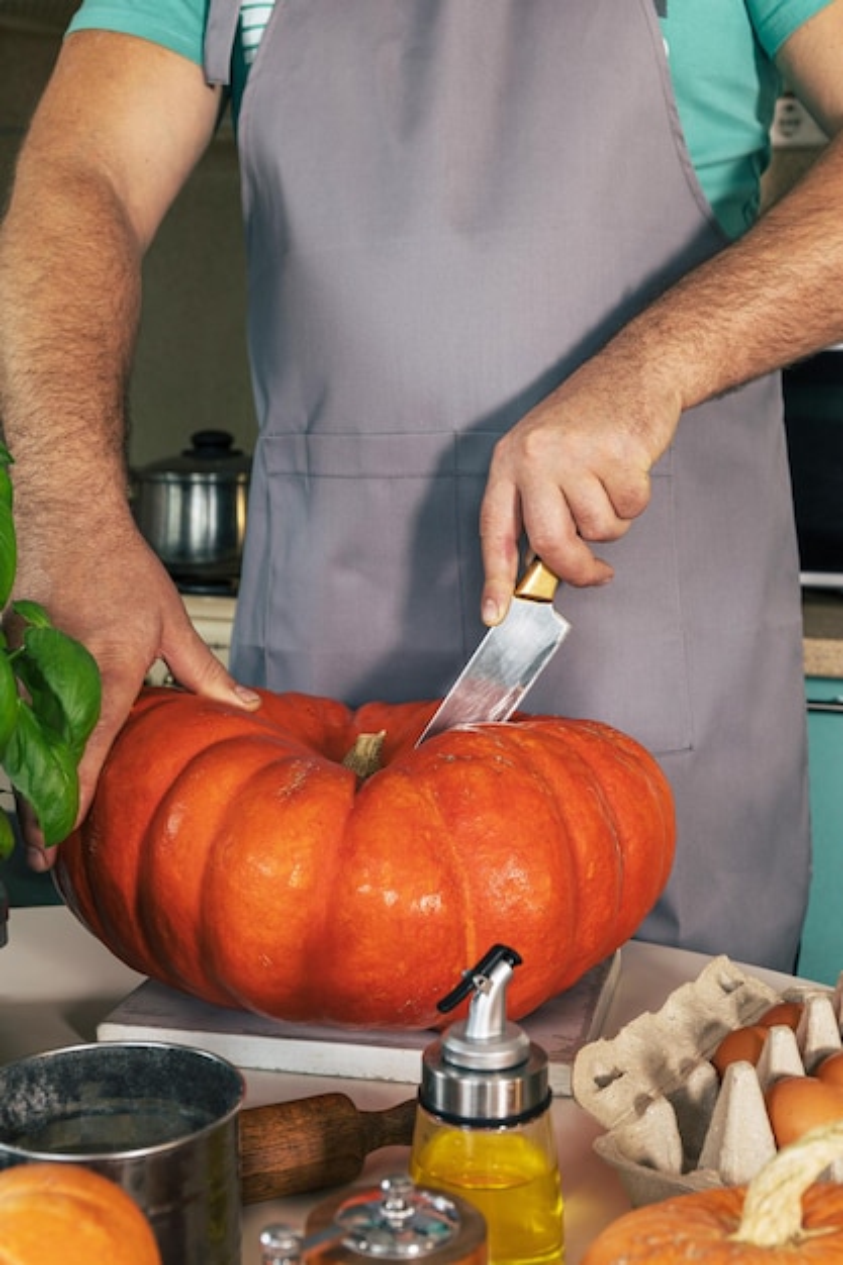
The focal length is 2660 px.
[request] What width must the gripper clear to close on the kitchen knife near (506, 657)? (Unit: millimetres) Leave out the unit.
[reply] 38
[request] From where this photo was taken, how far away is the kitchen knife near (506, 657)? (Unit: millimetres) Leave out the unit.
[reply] 1549
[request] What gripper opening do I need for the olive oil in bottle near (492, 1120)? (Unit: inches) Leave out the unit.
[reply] 2.3
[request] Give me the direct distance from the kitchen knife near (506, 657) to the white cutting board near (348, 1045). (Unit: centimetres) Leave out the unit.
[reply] 26.0
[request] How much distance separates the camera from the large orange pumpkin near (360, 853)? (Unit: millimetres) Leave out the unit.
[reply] 1365
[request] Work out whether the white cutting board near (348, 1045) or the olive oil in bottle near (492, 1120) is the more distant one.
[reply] white cutting board
